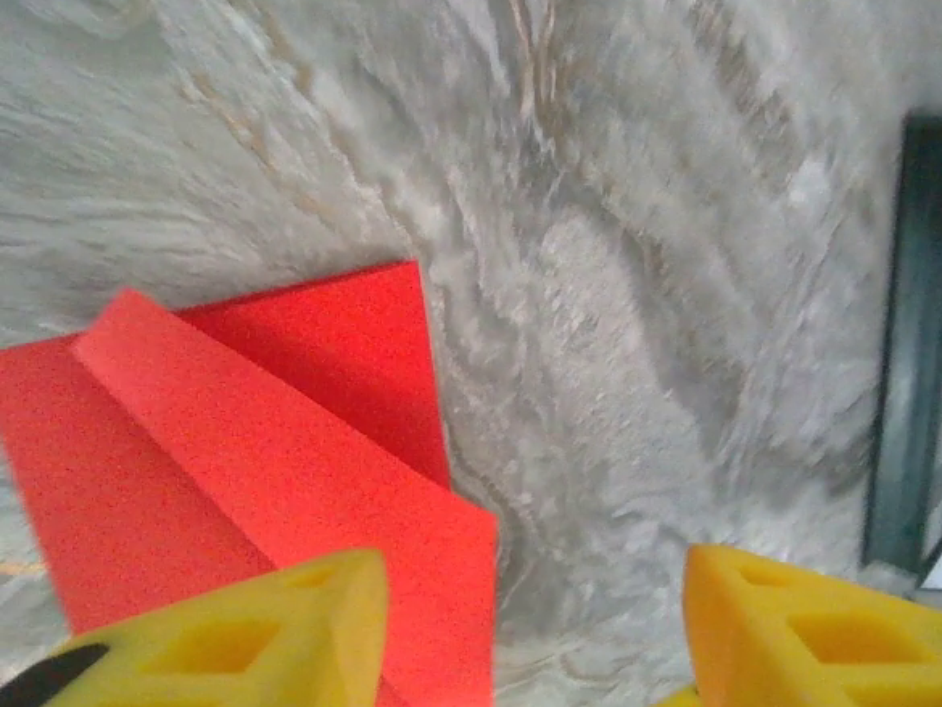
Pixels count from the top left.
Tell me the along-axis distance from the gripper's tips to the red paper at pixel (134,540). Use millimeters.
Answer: 35 mm.
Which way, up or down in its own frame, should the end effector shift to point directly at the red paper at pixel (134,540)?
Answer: Down.
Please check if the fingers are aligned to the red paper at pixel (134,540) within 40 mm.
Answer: No.
